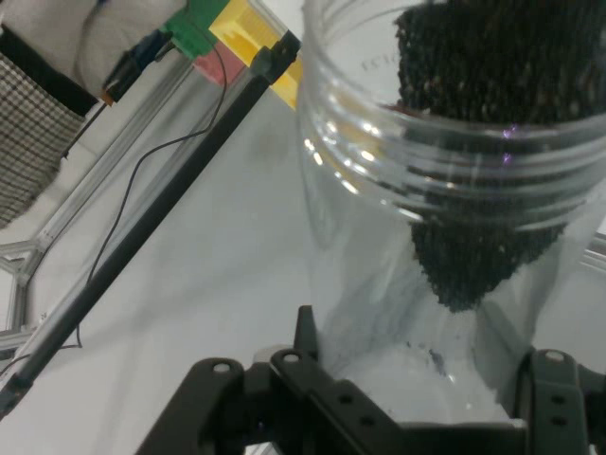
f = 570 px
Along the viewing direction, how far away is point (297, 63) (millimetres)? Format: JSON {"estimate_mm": 778}
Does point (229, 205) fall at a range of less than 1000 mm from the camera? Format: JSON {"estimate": false}
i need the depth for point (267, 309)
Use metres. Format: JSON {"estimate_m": 1.192}
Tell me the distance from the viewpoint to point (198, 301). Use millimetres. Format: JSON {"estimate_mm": 1398}
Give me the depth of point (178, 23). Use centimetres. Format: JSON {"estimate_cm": 201.2}
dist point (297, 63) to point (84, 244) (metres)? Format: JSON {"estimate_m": 2.013}
